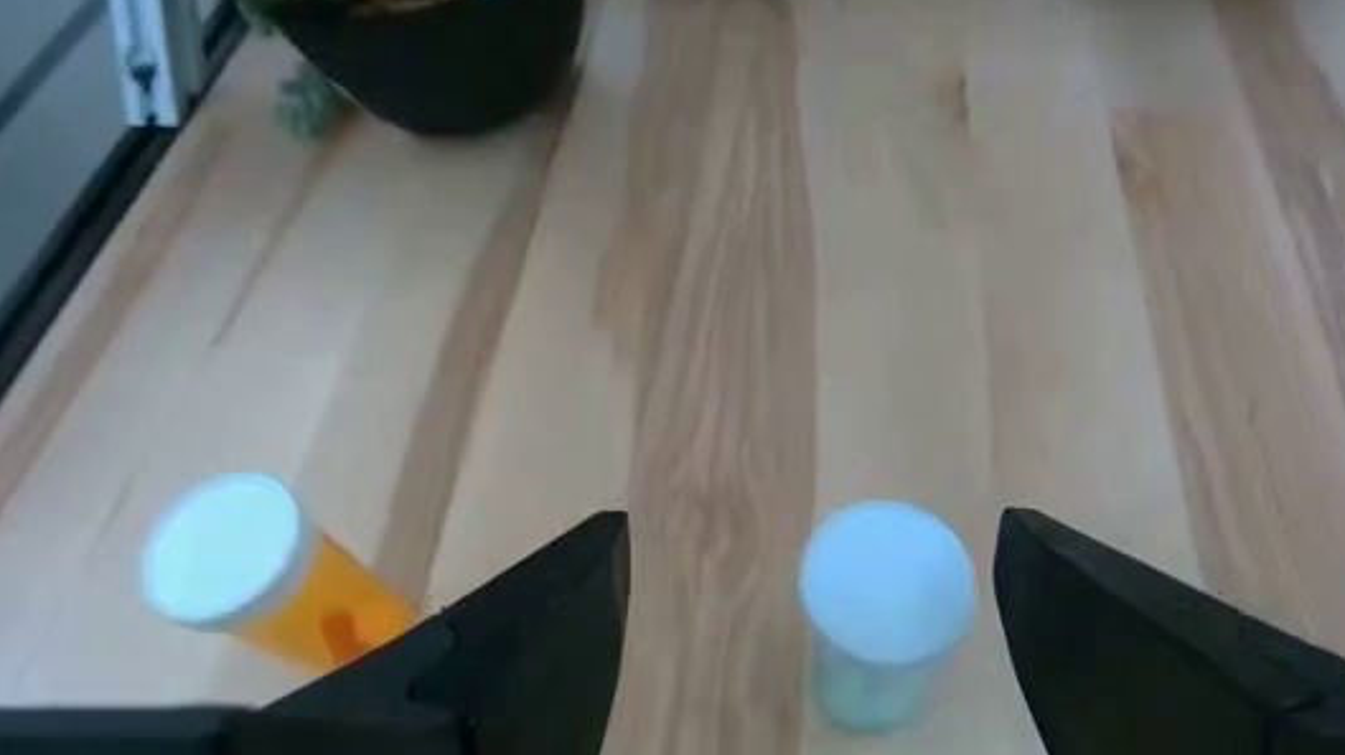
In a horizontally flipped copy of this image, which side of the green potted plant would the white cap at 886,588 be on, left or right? Left.
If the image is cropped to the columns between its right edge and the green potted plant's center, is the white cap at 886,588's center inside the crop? Yes.
